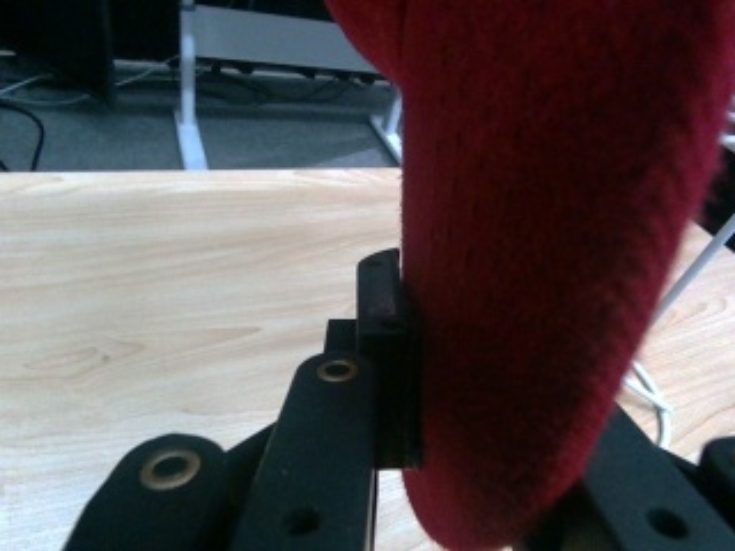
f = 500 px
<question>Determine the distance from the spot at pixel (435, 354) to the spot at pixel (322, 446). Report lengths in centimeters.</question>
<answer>2.6 centimeters</answer>
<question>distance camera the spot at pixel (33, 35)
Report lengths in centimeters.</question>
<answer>151.1 centimeters</answer>
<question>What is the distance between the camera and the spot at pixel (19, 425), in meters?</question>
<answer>0.248 meters</answer>
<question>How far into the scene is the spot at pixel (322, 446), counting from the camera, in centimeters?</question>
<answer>5.9 centimeters</answer>
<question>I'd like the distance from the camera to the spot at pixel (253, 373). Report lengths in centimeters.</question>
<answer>30.4 centimeters</answer>
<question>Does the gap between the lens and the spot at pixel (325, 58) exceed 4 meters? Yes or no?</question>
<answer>no</answer>
